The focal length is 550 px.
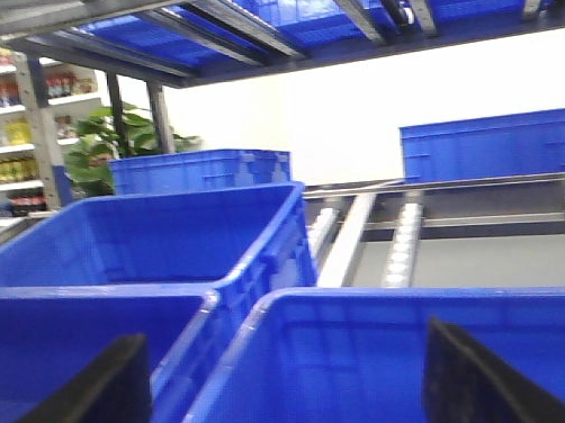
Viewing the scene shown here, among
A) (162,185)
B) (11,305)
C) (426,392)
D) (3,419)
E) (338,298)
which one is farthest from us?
(162,185)

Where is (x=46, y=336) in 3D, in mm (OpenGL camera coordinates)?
(-278, -148, -652)

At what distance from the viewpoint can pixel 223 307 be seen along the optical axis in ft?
1.86

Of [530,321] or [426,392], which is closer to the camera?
[426,392]

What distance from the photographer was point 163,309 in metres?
0.58

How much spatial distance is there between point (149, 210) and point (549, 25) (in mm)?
1641

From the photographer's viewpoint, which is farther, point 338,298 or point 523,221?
point 523,221

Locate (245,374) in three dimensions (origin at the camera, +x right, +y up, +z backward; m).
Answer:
(-0.031, -0.136, -0.462)

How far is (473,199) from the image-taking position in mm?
1123

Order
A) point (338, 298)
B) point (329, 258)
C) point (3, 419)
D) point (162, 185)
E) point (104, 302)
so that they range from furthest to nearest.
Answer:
point (162, 185)
point (329, 258)
point (3, 419)
point (104, 302)
point (338, 298)

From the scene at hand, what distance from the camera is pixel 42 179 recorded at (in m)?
1.69

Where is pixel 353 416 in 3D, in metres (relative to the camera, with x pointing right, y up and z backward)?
(0.072, -0.207, -0.559)

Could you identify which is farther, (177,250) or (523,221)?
(523,221)

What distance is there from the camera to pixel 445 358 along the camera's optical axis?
10.1 centimetres

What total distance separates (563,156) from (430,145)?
12.65 inches

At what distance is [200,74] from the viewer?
2.38 meters

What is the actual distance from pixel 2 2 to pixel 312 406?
2.849ft

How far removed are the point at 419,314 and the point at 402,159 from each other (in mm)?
1097

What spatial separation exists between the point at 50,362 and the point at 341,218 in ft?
2.22

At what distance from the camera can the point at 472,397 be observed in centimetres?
9.1

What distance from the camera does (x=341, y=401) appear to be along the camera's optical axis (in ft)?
1.82

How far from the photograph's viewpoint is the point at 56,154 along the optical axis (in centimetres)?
170.6

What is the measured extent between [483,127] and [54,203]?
1262 mm
